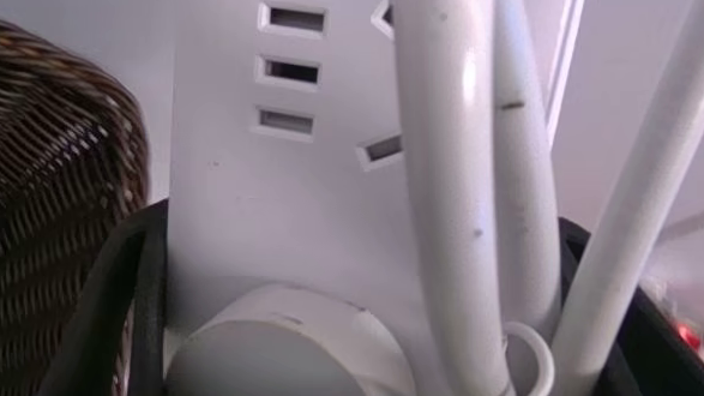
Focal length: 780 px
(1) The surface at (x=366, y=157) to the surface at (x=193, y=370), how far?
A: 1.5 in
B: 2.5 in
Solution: A: 1.5 in
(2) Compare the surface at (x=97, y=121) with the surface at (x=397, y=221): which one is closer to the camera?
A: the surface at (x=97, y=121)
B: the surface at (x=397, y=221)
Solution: B: the surface at (x=397, y=221)
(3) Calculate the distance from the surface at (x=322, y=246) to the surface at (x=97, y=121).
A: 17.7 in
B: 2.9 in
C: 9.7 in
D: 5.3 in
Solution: C: 9.7 in
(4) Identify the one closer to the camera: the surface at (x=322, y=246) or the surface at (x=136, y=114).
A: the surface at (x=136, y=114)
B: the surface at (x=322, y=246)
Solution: B: the surface at (x=322, y=246)
